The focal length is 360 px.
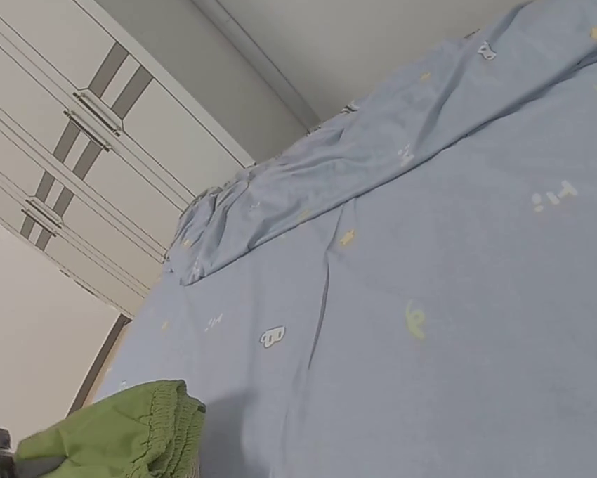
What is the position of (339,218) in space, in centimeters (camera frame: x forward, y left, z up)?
(64.0, -7.1, 3.7)

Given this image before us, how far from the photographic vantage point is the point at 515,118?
48.9 centimetres

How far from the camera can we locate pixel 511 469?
188 mm

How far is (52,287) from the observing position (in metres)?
2.959

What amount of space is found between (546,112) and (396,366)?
0.424m

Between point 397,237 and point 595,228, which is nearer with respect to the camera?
point 595,228

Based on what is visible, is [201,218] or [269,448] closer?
[269,448]

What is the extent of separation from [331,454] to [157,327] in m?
0.779

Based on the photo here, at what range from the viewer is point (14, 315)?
2640 mm

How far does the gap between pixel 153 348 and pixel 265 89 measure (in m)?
1.214

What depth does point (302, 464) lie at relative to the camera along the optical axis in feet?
1.028

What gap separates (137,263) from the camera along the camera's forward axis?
1941mm

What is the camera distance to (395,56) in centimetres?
146.4

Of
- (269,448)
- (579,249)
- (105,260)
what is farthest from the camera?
(105,260)

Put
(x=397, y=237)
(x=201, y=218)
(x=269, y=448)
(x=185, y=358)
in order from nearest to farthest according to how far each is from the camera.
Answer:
1. (x=269, y=448)
2. (x=397, y=237)
3. (x=185, y=358)
4. (x=201, y=218)

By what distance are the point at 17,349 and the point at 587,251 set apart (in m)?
3.626

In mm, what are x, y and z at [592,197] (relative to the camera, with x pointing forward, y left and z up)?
(300, -291, 56)

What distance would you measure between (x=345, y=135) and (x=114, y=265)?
171.0 centimetres

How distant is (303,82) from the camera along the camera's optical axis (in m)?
1.637

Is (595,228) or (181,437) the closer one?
(595,228)

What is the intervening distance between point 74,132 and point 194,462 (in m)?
1.510

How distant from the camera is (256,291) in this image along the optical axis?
26.02 inches

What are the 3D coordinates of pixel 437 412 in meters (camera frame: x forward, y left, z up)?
(0.260, -0.114, -0.140)
